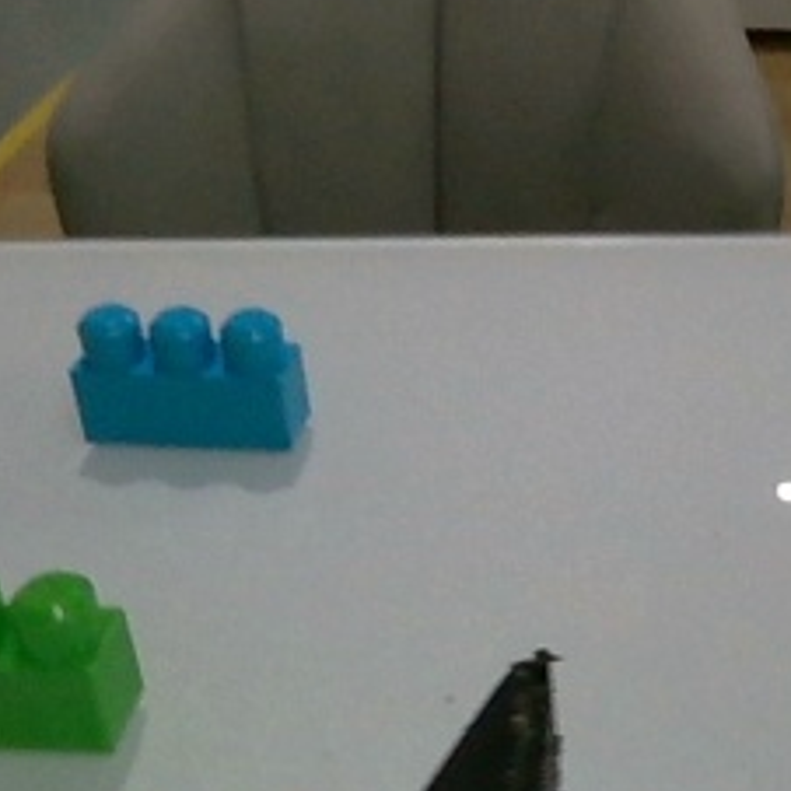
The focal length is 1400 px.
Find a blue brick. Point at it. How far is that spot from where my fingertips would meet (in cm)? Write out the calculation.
Where the fingertips would meet: pixel (723, 651), depth ≈ 10.2 cm
Blue brick: pixel (169, 386), depth ≈ 60.4 cm
Forward = object depth − fingertip depth = 60.4 − 10.2 = 50.2 cm
Right of the fingertips ≈ -19.5 cm
Down from the fingertips ≈ -0.8 cm
Distance = √(forward² + right² + down²) = √(50.2² + (-19.5)² + (-0.8)²) = 53.9 cm
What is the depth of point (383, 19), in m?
0.965
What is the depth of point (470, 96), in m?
0.970
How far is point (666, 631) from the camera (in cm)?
52.1
